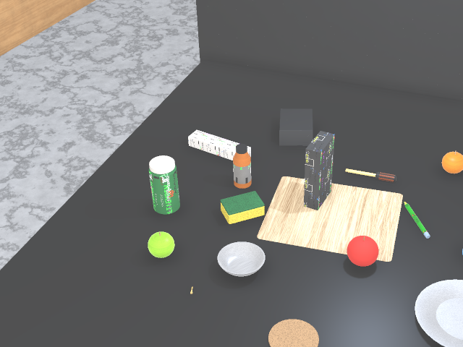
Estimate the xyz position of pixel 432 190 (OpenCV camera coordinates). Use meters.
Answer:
(0.528, 0.045, 1.794)

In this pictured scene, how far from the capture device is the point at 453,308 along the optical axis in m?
1.453

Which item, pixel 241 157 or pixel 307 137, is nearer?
pixel 241 157

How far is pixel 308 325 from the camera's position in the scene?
142.8 cm

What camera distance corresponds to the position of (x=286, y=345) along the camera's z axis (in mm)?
1387

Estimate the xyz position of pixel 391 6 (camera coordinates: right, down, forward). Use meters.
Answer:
(0.490, -0.510, 2.086)

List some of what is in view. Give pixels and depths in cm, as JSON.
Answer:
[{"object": "box", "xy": [318, 170], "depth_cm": 166.9}, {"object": "pen", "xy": [417, 220], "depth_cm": 168.1}]

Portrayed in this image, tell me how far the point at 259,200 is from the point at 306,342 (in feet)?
1.447

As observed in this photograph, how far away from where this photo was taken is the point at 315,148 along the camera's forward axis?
5.417 ft

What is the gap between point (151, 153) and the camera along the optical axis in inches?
78.01

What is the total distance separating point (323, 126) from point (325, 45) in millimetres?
328

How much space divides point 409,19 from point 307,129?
19.39 inches

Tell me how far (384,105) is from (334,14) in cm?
33.1

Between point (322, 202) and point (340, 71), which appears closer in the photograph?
point (322, 202)

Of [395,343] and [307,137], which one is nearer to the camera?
[395,343]

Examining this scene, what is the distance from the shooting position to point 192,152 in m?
1.977

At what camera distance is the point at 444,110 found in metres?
2.121

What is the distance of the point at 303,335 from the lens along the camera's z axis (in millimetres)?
1408
